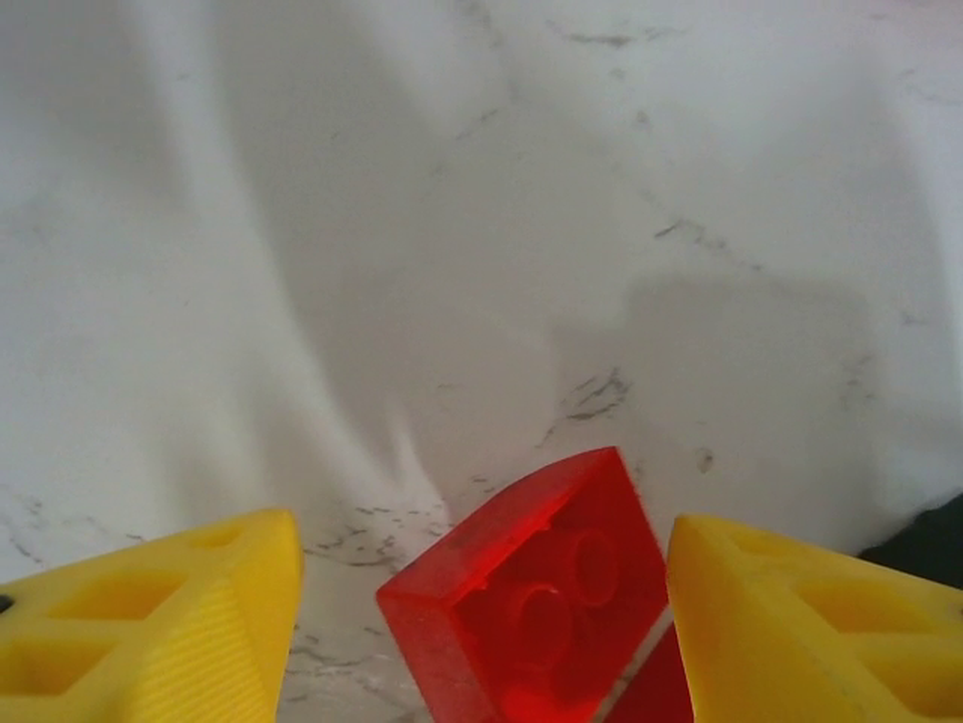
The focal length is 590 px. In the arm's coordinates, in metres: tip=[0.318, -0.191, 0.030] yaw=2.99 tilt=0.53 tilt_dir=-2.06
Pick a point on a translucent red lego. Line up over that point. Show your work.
Translucent red lego: at (527, 604)
Spot straight below the gripper: (485, 542)
Offset right in the image: about 0.007 m
Offset up in the image: about -0.010 m
Image right, in the arm's axes = (cos(yaw), sin(yaw)) = (cos(2.99), sin(2.99)) = (-0.989, 0.151)
Image up, in the arm's axes = (-sin(yaw), cos(yaw)) = (-0.151, -0.989)
Move = offset right * image right + offset up * image up = 0.007 * (-0.989, 0.151) + (-0.010) * (-0.151, -0.989) = (-0.005, 0.011) m
Goal = tip + move = (0.318, -0.191) + (-0.005, 0.011) = (0.313, -0.180) m
Distance to move = sqrt((-0.005)^2 + 0.011^2) = 0.012 m
Lined up before moving (within 0.02 m)? 0.012 < 0.02, so yes
